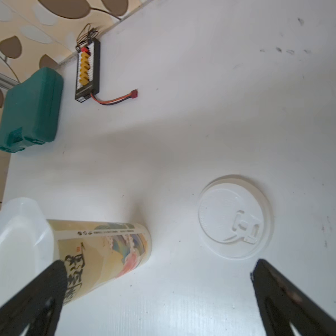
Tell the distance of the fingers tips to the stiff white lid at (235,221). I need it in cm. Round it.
17 cm
